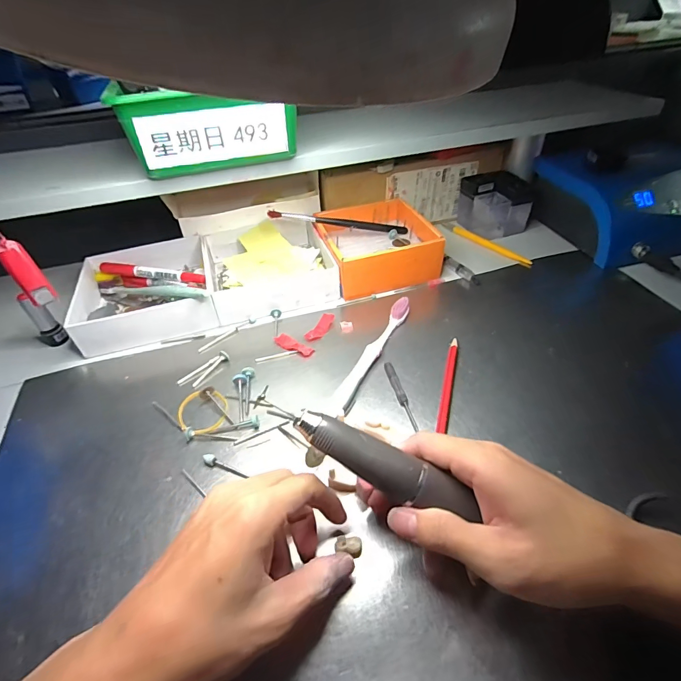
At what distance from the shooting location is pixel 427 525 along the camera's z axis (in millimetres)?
198

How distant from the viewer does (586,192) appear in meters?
0.441

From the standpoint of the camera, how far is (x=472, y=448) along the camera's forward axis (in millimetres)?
203

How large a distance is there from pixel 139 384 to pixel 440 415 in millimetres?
261

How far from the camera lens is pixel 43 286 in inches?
10.60

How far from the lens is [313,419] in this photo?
217 mm

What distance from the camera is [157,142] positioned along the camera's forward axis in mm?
316

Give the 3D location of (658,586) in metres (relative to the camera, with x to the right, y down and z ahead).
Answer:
(0.130, 0.100, 0.160)

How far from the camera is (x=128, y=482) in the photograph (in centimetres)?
28.3

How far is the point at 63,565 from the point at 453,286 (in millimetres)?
412

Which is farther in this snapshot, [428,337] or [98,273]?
[98,273]

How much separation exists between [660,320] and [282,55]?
45.5 cm

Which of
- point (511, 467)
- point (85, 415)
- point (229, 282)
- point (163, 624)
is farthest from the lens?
point (229, 282)

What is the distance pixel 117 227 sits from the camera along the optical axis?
47.4 centimetres

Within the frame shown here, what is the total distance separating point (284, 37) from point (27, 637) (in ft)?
1.024

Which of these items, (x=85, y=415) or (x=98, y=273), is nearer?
(x=85, y=415)

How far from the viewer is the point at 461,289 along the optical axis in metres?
0.441

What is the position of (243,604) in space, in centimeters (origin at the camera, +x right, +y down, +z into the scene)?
(-4.2, 11.4, 17.1)

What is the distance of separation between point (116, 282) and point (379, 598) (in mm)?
427

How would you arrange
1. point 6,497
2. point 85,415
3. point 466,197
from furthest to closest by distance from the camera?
point 466,197, point 85,415, point 6,497

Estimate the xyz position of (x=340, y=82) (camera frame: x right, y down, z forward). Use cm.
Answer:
(0.0, -6.7, 10.0)

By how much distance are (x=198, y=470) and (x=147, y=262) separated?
29.5 centimetres

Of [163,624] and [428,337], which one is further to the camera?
[428,337]
